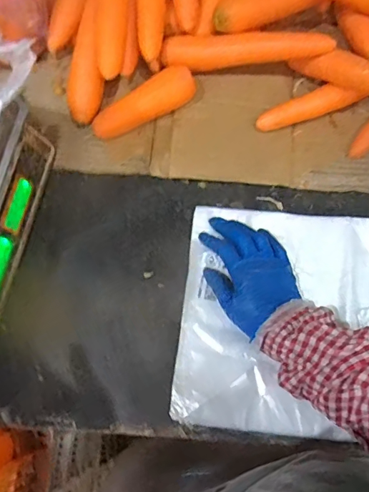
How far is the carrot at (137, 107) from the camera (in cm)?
52.4
